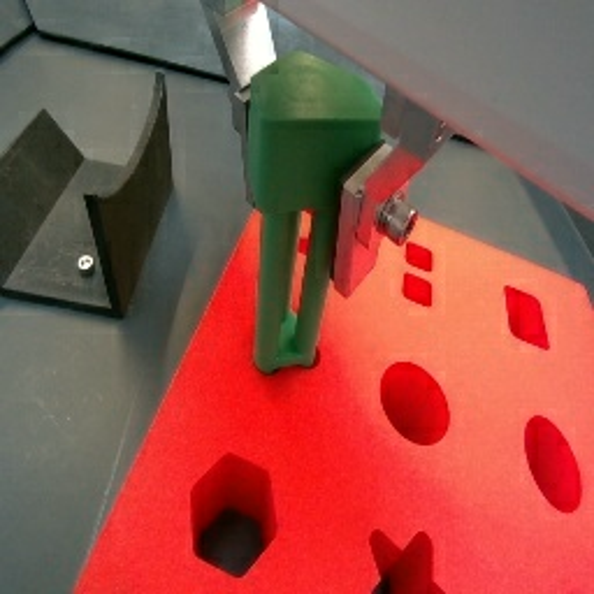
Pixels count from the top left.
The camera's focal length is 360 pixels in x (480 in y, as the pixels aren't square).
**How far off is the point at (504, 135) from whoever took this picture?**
6.2cm

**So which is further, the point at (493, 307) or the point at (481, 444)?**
the point at (493, 307)

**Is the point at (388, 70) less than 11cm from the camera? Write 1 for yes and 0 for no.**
1

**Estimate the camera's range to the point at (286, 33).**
43.5cm

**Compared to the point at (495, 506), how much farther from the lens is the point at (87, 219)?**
11.9cm

